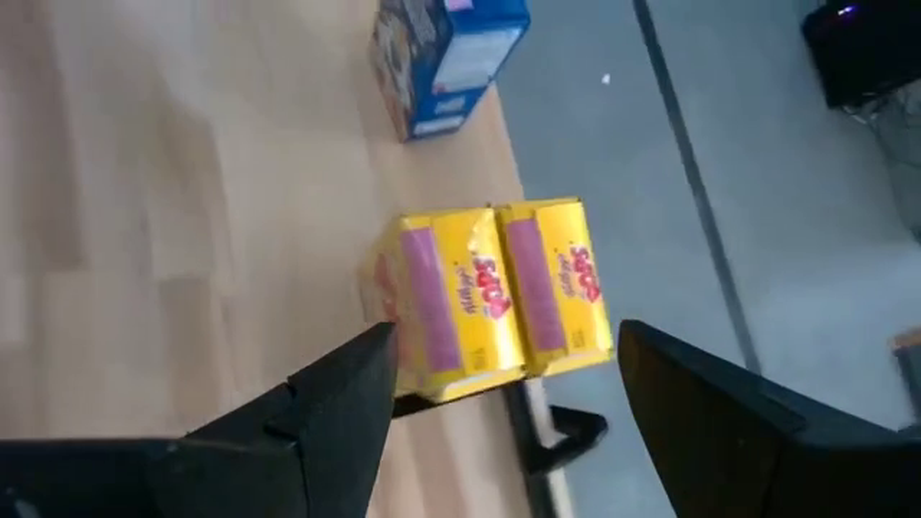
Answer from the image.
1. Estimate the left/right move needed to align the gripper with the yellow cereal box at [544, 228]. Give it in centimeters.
2.1 to the right
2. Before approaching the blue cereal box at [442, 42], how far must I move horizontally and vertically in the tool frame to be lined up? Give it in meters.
0.024 to the left, then 0.074 up
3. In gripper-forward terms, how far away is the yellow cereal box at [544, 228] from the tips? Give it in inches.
3.7
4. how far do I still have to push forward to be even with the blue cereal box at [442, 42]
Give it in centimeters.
14.7
